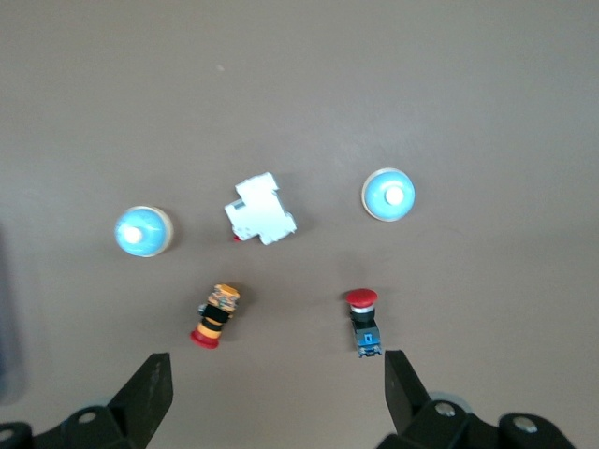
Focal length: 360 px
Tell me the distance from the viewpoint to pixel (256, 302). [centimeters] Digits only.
47.5
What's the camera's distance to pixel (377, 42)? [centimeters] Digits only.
43.4
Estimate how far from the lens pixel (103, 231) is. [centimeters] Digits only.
46.5
